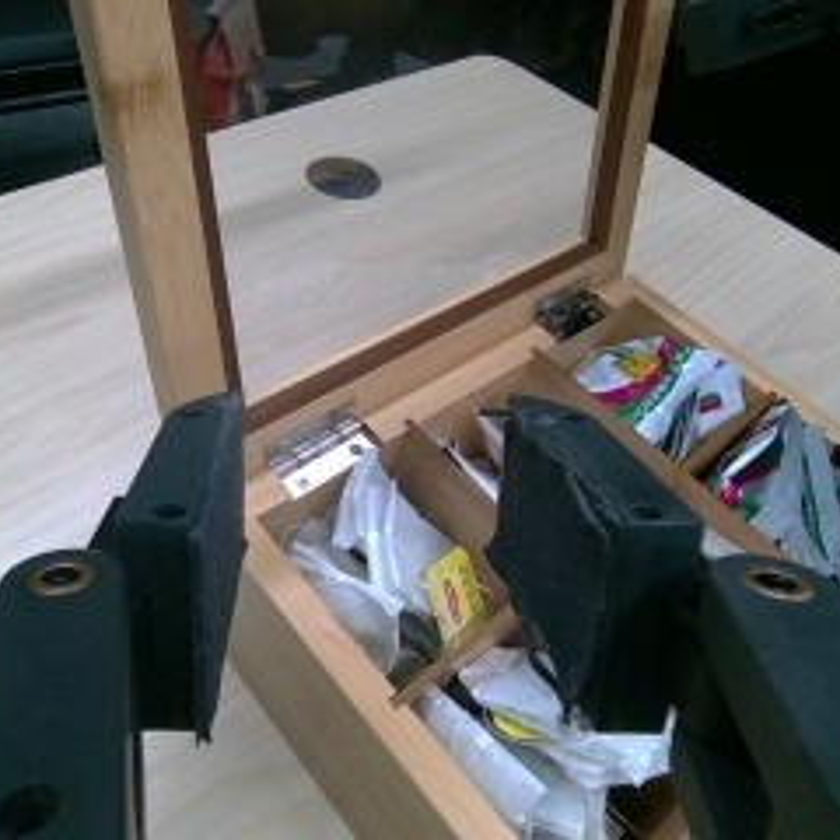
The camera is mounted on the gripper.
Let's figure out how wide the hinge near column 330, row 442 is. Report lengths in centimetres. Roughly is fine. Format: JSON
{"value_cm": 2}
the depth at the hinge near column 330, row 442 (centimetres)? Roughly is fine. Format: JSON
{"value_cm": 26}
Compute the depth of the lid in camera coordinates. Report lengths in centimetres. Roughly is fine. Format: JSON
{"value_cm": 25}
